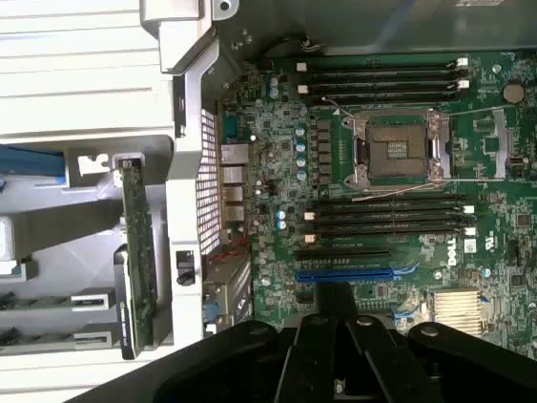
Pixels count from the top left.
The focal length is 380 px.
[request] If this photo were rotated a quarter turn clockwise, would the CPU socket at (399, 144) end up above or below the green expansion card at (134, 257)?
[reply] Below
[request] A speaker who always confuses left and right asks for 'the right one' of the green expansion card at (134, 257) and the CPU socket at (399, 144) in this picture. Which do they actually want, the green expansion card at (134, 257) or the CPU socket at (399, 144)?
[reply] The green expansion card
